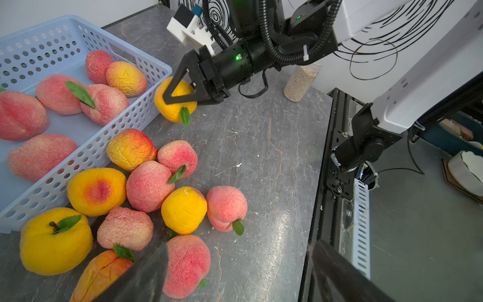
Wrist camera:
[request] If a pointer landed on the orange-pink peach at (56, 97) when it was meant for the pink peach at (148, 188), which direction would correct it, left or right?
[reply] right
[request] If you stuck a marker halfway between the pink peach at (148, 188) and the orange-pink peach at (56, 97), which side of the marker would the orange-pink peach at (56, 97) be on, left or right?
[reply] left
